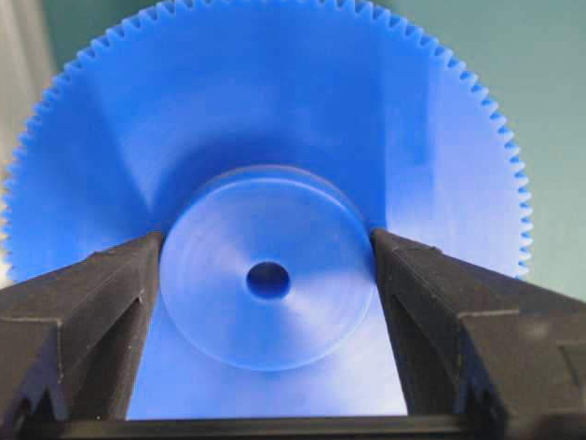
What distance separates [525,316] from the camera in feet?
0.32

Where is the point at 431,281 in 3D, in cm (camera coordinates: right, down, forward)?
(2.7, 1.2, 11.7)

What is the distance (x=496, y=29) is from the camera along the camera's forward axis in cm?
23.9

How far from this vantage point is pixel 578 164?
261 mm

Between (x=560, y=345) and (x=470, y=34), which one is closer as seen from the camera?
(x=560, y=345)

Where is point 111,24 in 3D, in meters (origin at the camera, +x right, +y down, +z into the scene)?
(-0.072, -0.078, 0.233)

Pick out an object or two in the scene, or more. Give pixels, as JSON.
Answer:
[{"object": "large gear", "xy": [277, 182]}]

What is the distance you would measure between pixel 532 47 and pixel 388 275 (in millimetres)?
148

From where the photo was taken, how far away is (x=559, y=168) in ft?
0.86

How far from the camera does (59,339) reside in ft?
0.34

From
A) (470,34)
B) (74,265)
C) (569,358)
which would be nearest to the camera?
(569,358)

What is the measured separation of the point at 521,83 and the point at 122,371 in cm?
19.7

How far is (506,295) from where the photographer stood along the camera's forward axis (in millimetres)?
107

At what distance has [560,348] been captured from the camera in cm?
9.0

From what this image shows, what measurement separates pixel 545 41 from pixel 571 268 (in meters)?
0.11

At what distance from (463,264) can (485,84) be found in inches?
5.66

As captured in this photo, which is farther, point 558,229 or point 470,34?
point 558,229

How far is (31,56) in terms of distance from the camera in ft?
0.75
